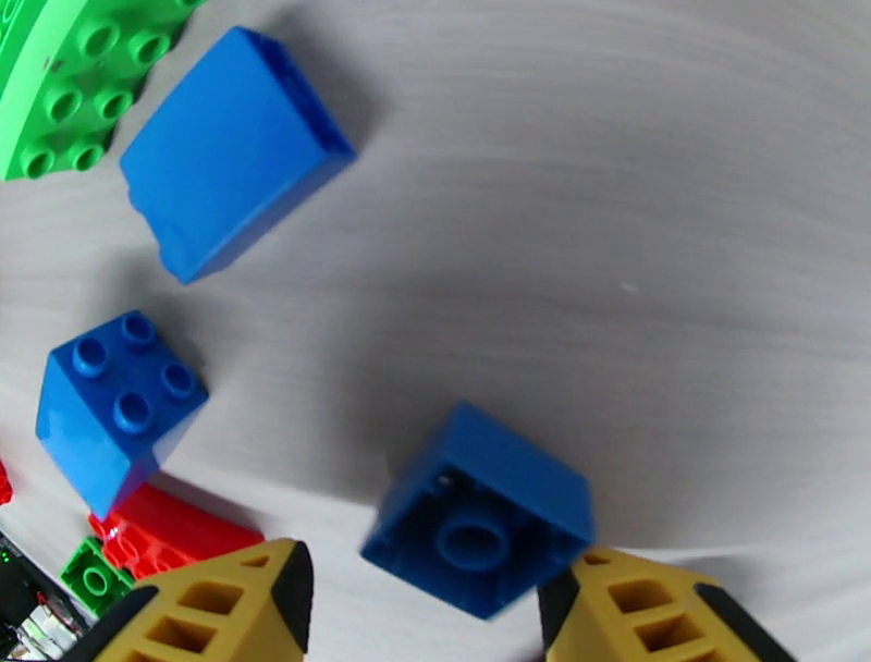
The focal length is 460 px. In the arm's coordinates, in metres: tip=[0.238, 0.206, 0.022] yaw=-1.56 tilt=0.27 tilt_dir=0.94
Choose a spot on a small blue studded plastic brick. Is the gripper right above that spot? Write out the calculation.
Small blue studded plastic brick: at (485, 518)
Going straight down, the gripper lands at: (452, 532)
Offset right in the picture ≈ 0.008 m
Offset up in the picture ≈ 0.024 m
Picture right, in the arm's axes = (cos(yaw), sin(yaw)) = (cos(-1.56), sin(-1.56)) = (0.011, -1.000)
Picture up, in the arm's axes = (-sin(yaw), cos(yaw)) = (1.000, 0.011)
Move = offset right × picture right + offset up × picture up = 0.008 × (0.011, -1.000) + 0.024 × (1.000, 0.011) = (0.024, -0.008) m
Target = tip + move = (0.238, 0.206) + (0.024, -0.008) = (0.262, 0.198) m
Length of the move = √(0.024² + (-0.008)²) = 0.025 m
Lined up (within 0.02 m)? 0.025 ≥ 0.02, so no
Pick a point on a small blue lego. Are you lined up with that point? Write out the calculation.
Small blue lego: at (243, 141)
Going straight down, the gripper lands at: (452, 532)
Offset right in the picture ≈ -0.029 m
Offset up in the picture ≈ 0.084 m
Picture right, in the arm's axes = (cos(yaw), sin(yaw)) = (cos(-1.56), sin(-1.56)) = (0.011, -1.000)
Picture up, in the arm's axes = (-sin(yaw), cos(yaw)) = (1.000, 0.011)
Move = offset right × picture right + offset up × picture up = -0.029 × (0.011, -1.000) + 0.084 × (1.000, 0.011) = (0.084, 0.030) m
Target = tip + move = (0.238, 0.206) + (0.084, 0.030) = (0.322, 0.236) m
Length of the move = √(0.084² + 0.030²) = 0.089 m
Lined up (within 0.02 m)? 0.089 ≥ 0.02, so no
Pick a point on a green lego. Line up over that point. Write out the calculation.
Green lego: at (91, 70)
Going straight down, the gripper lands at: (452, 532)
Offset right in the picture ≈ -0.068 m
Offset up in the picture ≈ 0.109 m
Picture right, in the arm's axes = (cos(yaw), sin(yaw)) = (cos(-1.56), sin(-1.56)) = (0.011, -1.000)
Picture up, in the arm's axes = (-sin(yaw), cos(yaw)) = (1.000, 0.011)
Move = offset right × picture right + offset up × picture up = -0.068 × (0.011, -1.000) + 0.109 × (1.000, 0.011) = (0.108, 0.069) m
Target = tip + move = (0.238, 0.206) + (0.108, 0.069) = (0.346, 0.275) m
Length of the move = √(0.108² + 0.069²) = 0.128 m
Lined up before the move (within 0.02 m)? 0.128 ≥ 0.02, so no
